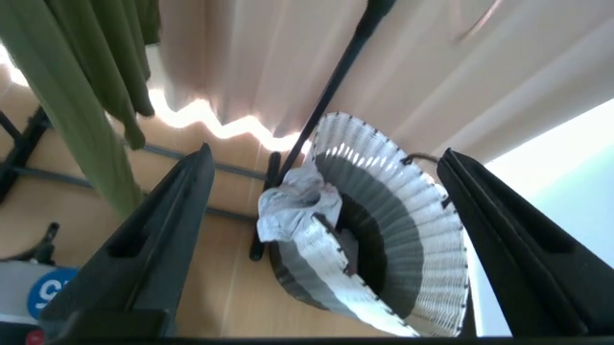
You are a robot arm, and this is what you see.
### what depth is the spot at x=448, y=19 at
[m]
0.734

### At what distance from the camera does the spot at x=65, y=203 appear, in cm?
85.2

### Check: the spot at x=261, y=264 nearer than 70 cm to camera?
no

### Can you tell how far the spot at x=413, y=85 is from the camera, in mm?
935

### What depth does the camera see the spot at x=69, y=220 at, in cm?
84.5

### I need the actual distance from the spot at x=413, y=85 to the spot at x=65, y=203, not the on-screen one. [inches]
41.2

